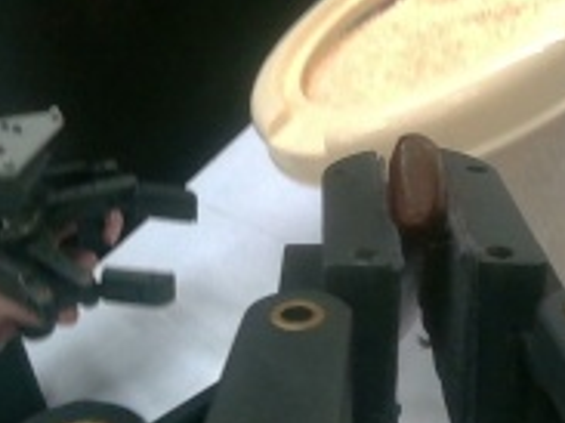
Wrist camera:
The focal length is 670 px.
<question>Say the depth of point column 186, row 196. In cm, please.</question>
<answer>Around 44.7 cm</answer>
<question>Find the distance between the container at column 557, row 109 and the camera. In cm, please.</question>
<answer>Around 21.3 cm</answer>
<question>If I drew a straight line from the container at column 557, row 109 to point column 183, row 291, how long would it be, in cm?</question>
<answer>Around 37.4 cm</answer>
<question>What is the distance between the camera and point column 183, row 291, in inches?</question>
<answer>Around 21.0 in</answer>
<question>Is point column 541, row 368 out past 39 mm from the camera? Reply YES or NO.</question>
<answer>YES</answer>
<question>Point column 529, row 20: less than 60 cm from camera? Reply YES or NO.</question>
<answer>YES</answer>
